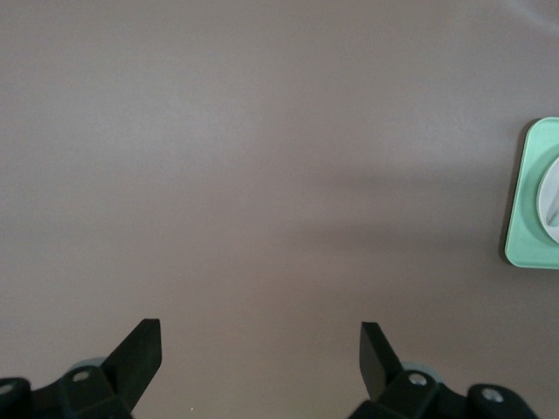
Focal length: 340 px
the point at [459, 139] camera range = 581 mm
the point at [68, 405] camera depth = 93 mm
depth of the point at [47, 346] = 630 mm
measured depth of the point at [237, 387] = 652 mm
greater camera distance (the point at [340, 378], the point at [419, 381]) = the point at [340, 378]
